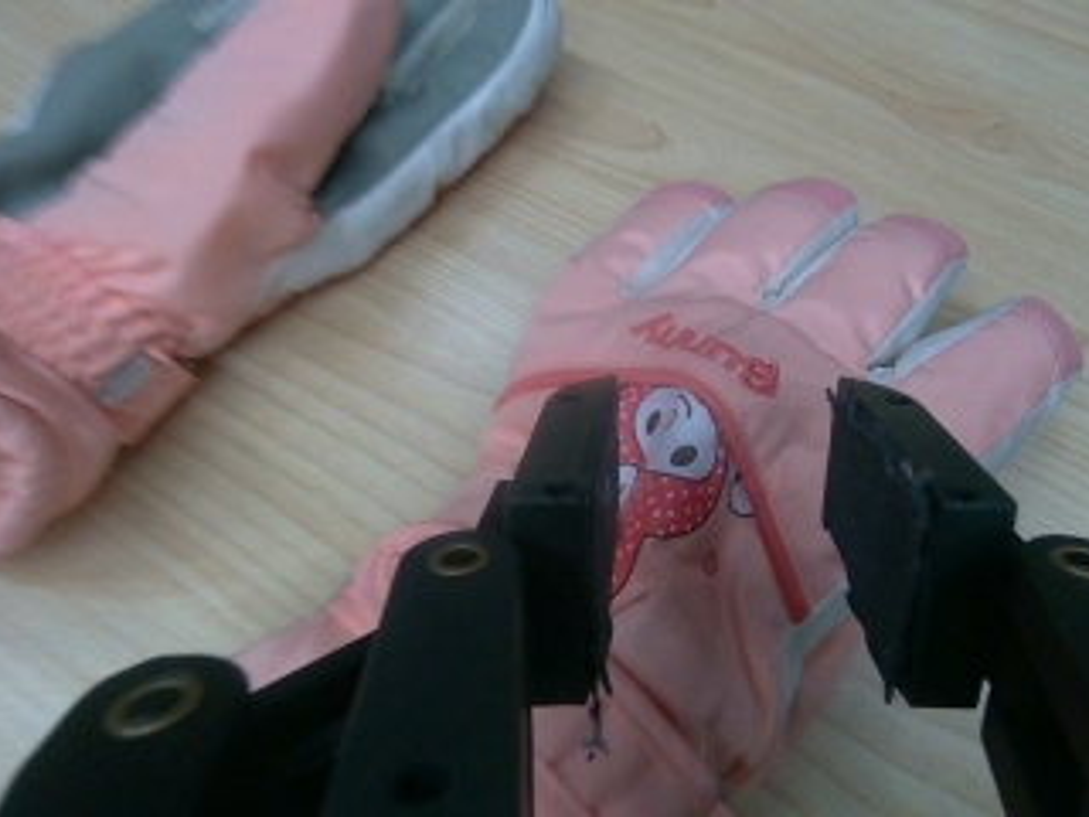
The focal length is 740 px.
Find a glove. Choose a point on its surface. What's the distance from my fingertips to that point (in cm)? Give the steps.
Where the fingertips would meet: at (710, 451), depth: about 11.2 cm
Glove: at (205, 182), depth: about 15.5 cm
Ahead = object depth - fingertip depth = 15.5 - 11.2 = 4.3 cm
Right of the fingertips: about -10.3 cm
Down from the fingertips: about -5.4 cm
Straight-line distance = sqrt(ahead^2 + right^2 + down^2) = sqrt(4.3^2 + (-10.3)^2 + (-5.4)^2) = 12.4 cm
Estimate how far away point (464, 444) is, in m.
0.18
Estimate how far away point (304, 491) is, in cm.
17.4
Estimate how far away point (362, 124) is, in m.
0.19
